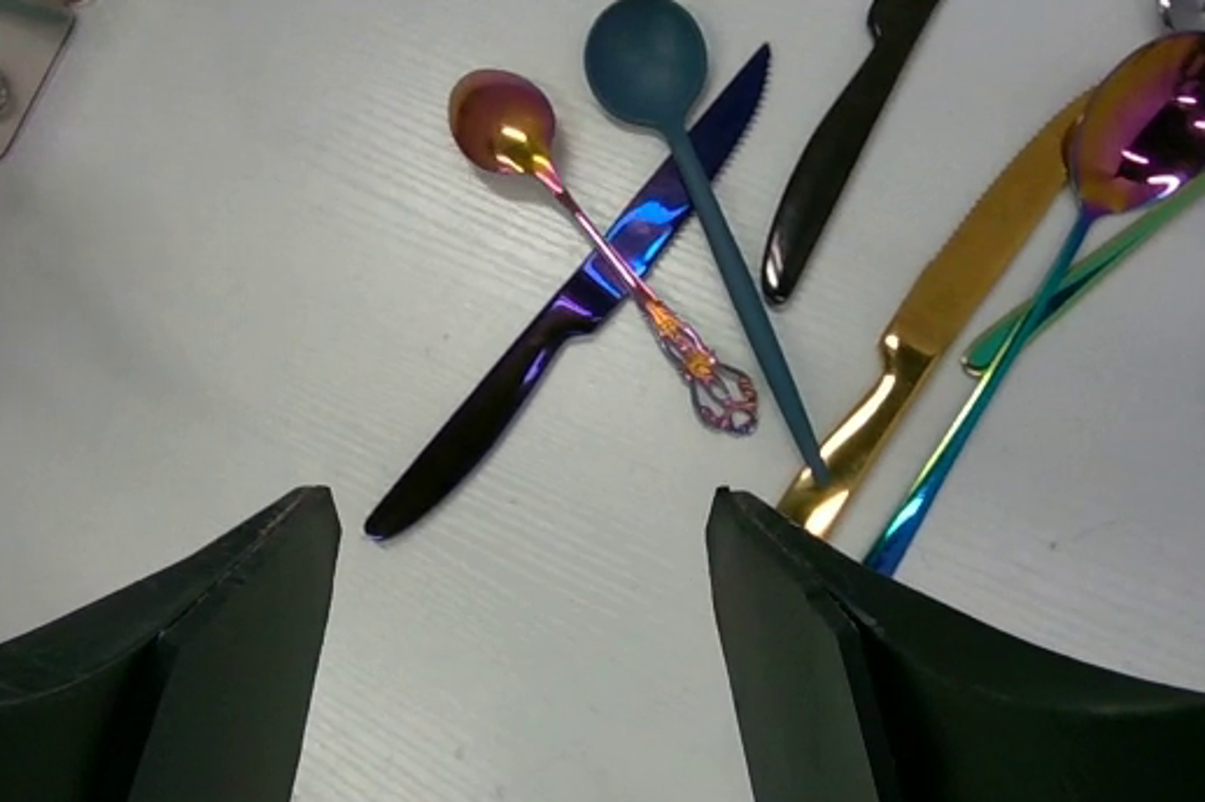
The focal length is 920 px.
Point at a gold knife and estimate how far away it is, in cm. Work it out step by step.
Pixel: (956, 280)
Edges: (911, 286), (965, 323)
Span in pixels = √((965 - 911)² + (323 - 286)²) = 65 px
Real span ≈ 1.9 cm
Distance = focal length × real span / span in pixels = 920 × 1.9 / 65 = 26.9 cm
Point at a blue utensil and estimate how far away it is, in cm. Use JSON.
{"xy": [646, 45], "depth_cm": 30.6}
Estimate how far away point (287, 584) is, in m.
0.123
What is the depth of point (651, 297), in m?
0.302
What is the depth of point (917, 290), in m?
0.284
